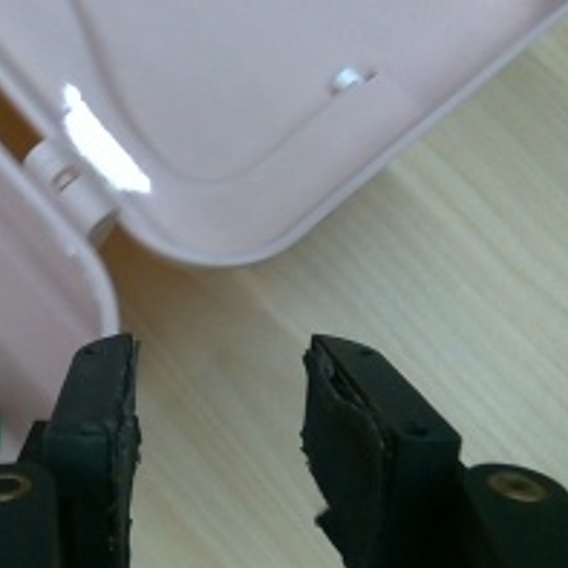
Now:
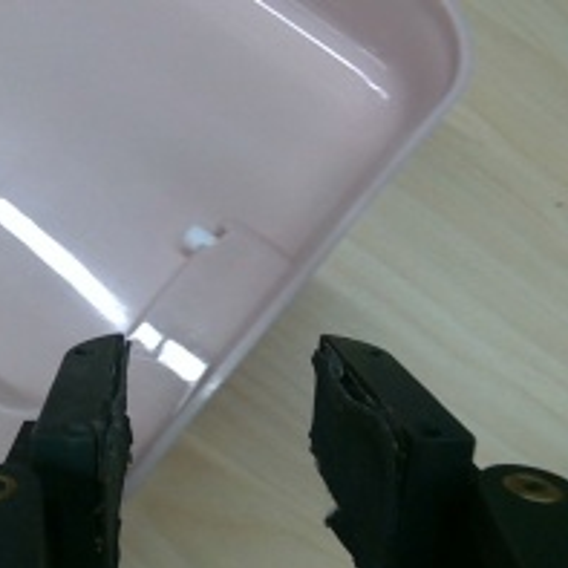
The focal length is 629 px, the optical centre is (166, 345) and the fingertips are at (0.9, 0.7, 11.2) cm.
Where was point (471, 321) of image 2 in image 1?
[531, 242]
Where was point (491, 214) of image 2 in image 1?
[567, 152]
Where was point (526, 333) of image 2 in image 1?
out of view
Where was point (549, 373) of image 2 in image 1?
out of view
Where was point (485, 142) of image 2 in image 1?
out of view
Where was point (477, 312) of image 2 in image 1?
[538, 236]
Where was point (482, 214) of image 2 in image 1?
[559, 150]
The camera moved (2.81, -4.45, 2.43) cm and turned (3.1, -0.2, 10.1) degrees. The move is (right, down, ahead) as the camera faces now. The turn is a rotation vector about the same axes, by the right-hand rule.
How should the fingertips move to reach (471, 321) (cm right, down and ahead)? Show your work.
In image 1: (531, 242)
Lens distortion: small
Corrected for the turn = (531, 242) rotated by (-3.1, 0.2, -10.1) degrees = (510, 214)
Disparity in y = 214 - 321 = -107 px
Pixels from centre = 214 - 345 = -131 px
Depth = (focal length * move down - pixels from centre * move ahead) / disparity = (629 * (-4.45) - (-131) * 2.43) / (-107) = (-2799.05 - (-318.33)) / (-107) = -2480.72 / (-107) = 23.2 cm
Right of the camera = (x - centre x) * depth / focal length = (471 - 166) * 23.2 / 629 = 11.2 cm
Down from the camera = (y - centre y) * depth / focal length = (321 - 345) * 23.2 / 629 = -0.9 cm
From the fingertips = (right, down, depth) - fingertips = (11.2, -0.9, 23.2) - (0.9, 0.7, 11.2) = (10.3, -1.6, 12.0) cm
Between the fingers? no
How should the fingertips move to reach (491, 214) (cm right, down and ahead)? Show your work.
In image 1: (567, 152)
Lens distortion: small
Corrected for the turn = (567, 152) rotated by (-3.1, 0.2, -10.1) degrees = (526, 122)
Disparity in y = 122 - 214 = -92 px
Pixels from centre = 122 - 345 = -223 px
Depth = (focal length * move down - pixels from centre * move ahead) / disparity = (629 * (-4.45) - (-223) * 2.43) / (-92) = (-2799.05 - (-541.89)) / (-92) = -2257.16 / (-92) = 24.5 cm
Right of the camera = (x - centre x) * depth / focal length = (491 - 166) * 24.5 / 629 = 12.7 cm
Down from the camera = (y - centre y) * depth / focal length = (214 - 345) * 24.5 / 629 = -5.1 cm
From the fingertips = (right, down, depth) - fingertips = (12.7, -5.1, 24.5) - (0.9, 0.7, 11.2) = (11.8, -5.8, 13.3) cm
Between the fingers? no
